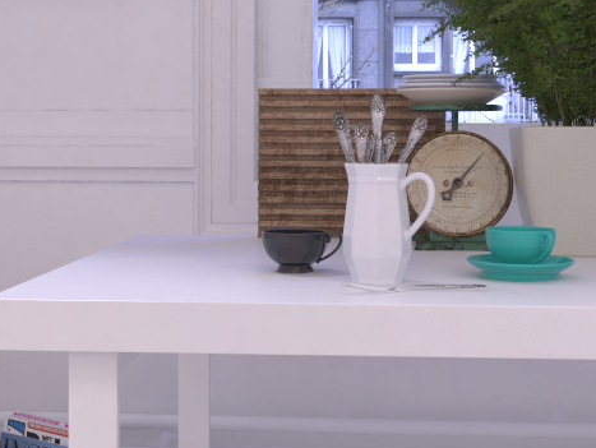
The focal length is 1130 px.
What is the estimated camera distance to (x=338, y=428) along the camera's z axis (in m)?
2.06

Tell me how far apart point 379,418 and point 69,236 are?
0.67 m

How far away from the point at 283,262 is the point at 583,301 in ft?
1.20

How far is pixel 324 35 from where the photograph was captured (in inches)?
212

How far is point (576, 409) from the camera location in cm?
210

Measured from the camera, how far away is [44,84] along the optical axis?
2.12m

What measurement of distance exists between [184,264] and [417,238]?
46cm

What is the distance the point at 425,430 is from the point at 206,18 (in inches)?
33.4

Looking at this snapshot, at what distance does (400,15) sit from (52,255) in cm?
352

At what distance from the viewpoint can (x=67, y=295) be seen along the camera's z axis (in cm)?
114

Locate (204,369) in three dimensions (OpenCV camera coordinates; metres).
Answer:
(-0.15, 0.23, 1.80)

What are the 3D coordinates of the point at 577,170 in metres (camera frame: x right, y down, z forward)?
(0.37, -0.07, 1.48)

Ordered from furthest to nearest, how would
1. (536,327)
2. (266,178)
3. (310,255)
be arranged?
(266,178)
(310,255)
(536,327)

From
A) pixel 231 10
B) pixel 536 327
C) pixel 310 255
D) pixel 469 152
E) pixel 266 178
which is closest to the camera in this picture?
pixel 536 327

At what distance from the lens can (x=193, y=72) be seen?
2.10 metres

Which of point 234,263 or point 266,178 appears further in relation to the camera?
point 266,178

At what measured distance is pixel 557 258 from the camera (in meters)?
1.32

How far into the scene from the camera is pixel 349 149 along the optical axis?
1.25 metres

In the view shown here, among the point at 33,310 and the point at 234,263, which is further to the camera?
the point at 234,263

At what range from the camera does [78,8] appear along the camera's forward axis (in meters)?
2.10

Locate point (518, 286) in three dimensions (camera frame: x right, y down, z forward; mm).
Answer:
(236, 66, 1218)

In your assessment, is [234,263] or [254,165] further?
[254,165]

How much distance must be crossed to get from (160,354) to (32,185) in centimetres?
40
